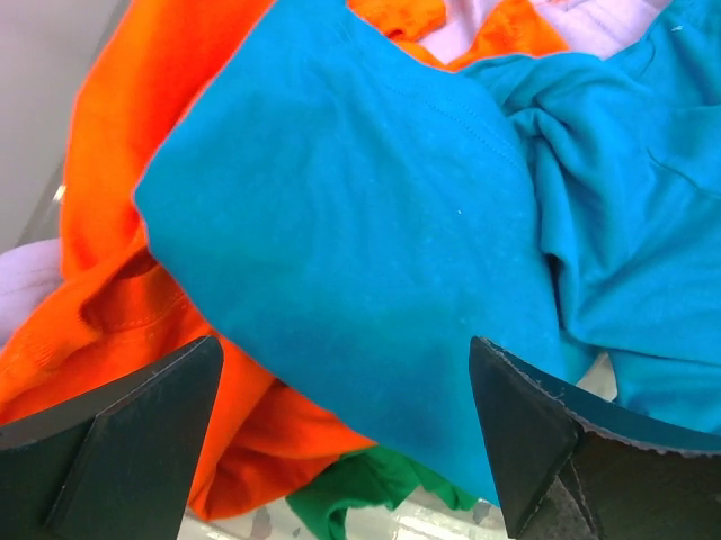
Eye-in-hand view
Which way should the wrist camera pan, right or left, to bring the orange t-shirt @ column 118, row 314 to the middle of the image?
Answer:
left
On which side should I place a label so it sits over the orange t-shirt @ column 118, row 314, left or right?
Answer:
left
